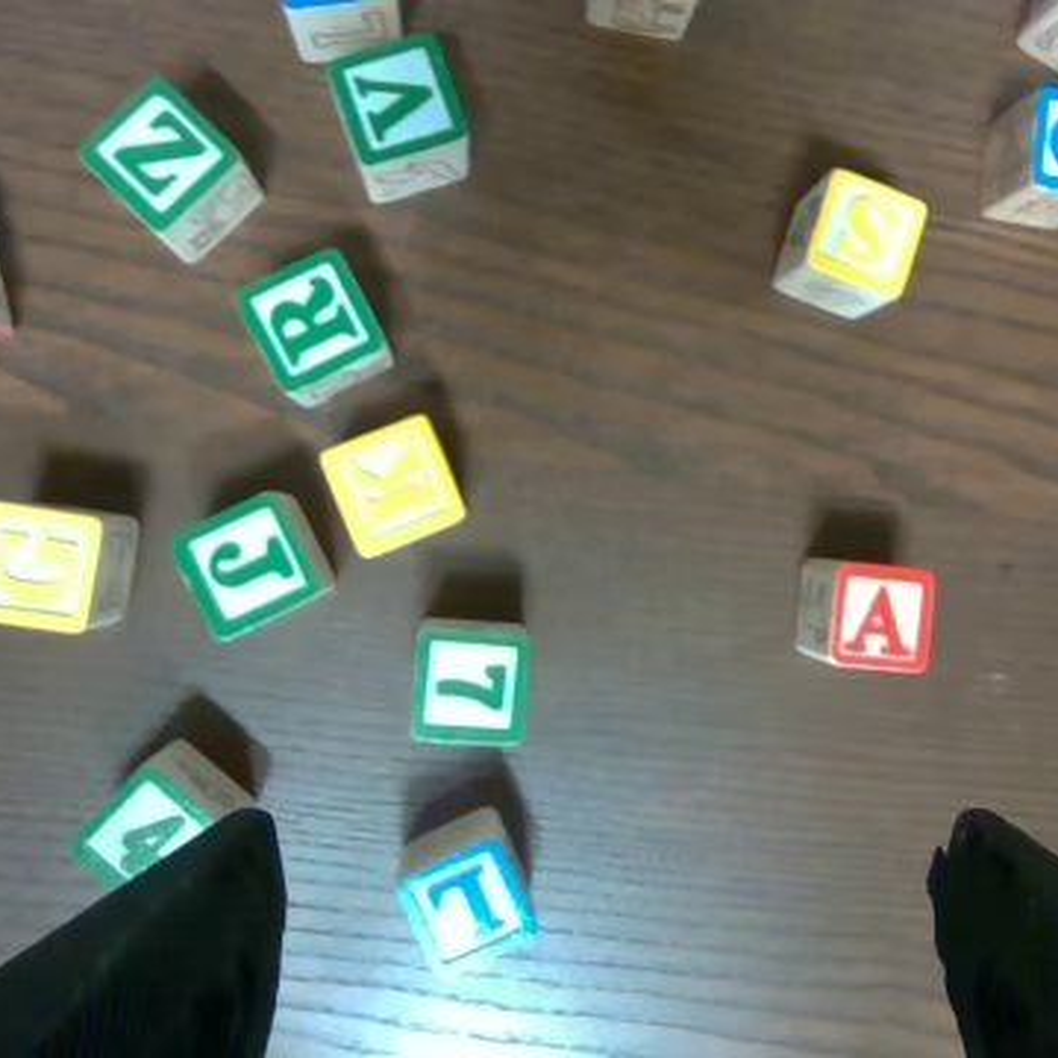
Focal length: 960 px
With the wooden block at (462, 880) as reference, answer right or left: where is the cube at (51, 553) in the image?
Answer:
Left.
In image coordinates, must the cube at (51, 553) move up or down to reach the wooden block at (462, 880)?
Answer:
Down.
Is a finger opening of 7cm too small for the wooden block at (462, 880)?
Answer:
No.
